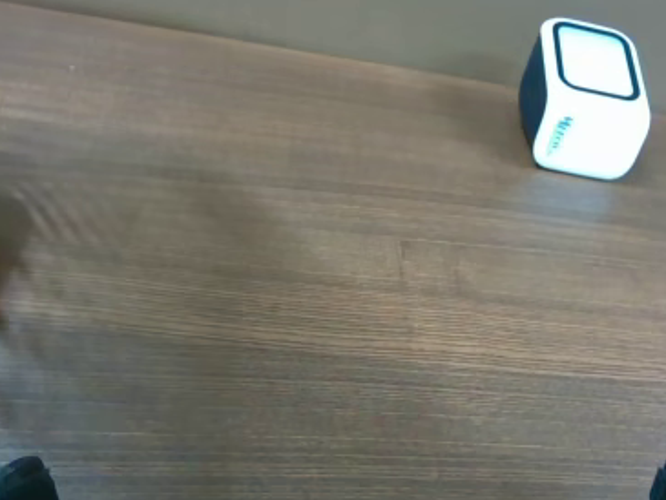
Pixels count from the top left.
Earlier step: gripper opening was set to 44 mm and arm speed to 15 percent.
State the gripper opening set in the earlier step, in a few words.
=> It was 44 mm.
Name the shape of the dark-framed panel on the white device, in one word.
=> Square
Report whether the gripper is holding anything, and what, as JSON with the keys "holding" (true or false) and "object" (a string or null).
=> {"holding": false, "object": null}
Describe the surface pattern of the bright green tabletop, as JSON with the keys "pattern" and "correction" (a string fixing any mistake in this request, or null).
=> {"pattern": "streaky wood grain", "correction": "The tabletop is brown, not bright green."}
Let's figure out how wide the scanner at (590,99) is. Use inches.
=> approx. 4.4 in
